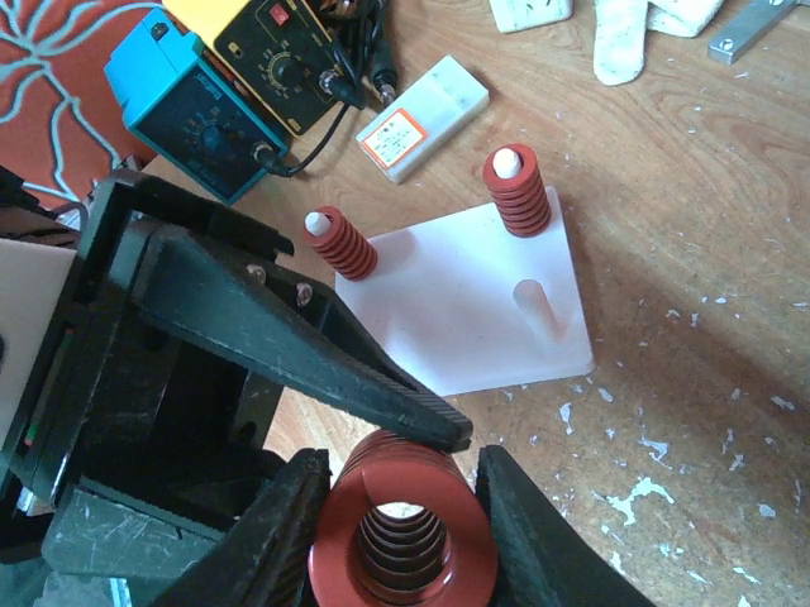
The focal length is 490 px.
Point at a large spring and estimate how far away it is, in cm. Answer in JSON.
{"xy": [432, 557], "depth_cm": 8.5}
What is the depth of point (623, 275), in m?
0.282
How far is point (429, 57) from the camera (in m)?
0.436
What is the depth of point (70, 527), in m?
0.105
